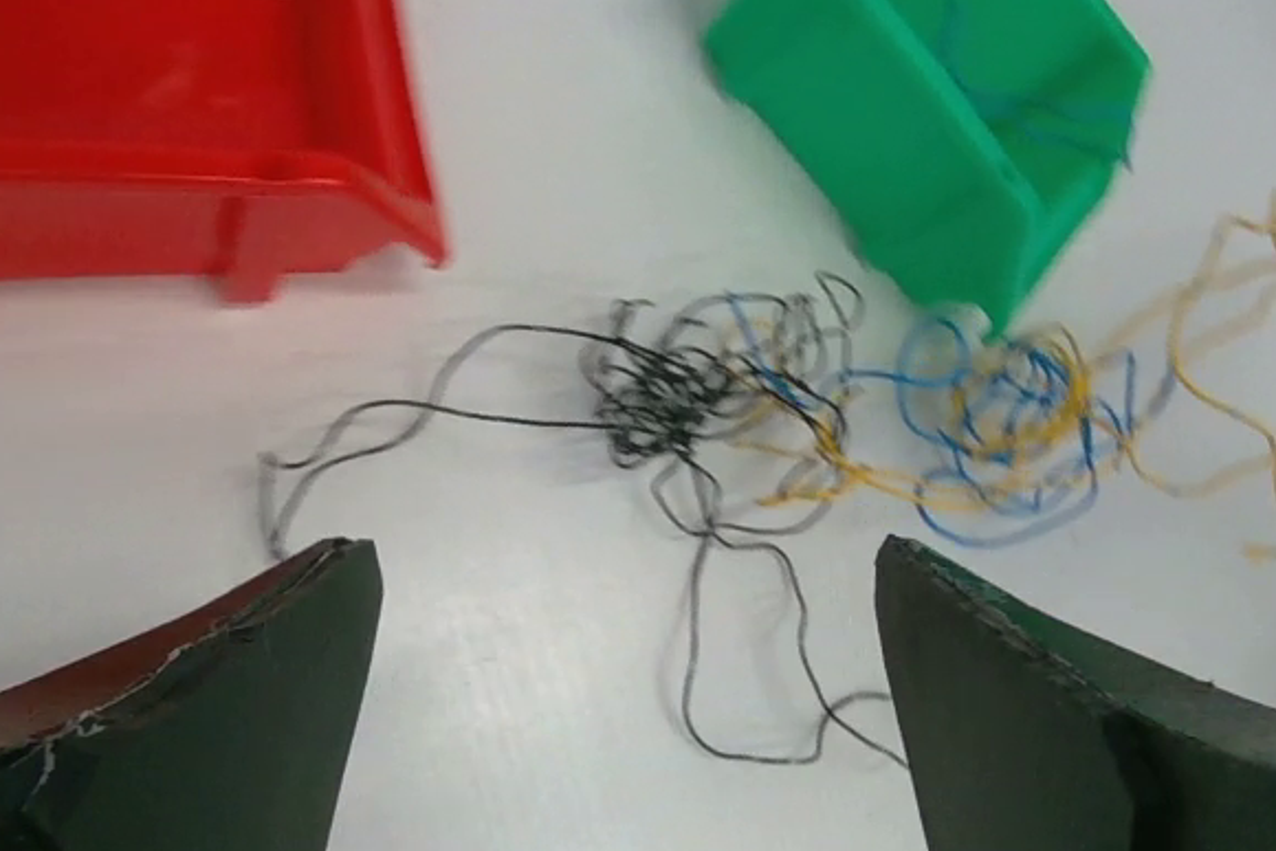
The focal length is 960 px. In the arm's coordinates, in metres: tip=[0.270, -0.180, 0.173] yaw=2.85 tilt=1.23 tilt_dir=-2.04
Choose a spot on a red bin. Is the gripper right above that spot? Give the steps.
Red bin: pixel (20, 93)
Where the gripper would land: (405, 659)
Error right in the image ≈ -0.126 m
Error up in the image ≈ 0.156 m
Image right, in the arm's axes = (cos(yaw), sin(yaw)) = (cos(2.85), sin(2.85)) = (-0.958, 0.287)
Image up, in the arm's axes = (-sin(yaw), cos(yaw)) = (-0.287, -0.958)
Move = error right × image right + error up × image up = -0.126 × (-0.958, 0.287) + 0.156 × (-0.287, -0.958) = (0.076, -0.186) m
Target = tip + move = (0.270, -0.180) + (0.076, -0.186) = (0.346, -0.366) m
Length of the move = √(0.076² + (-0.186)²) = 0.201 m
Lined up (within 0.02 m)? 0.201 ≥ 0.02, so no
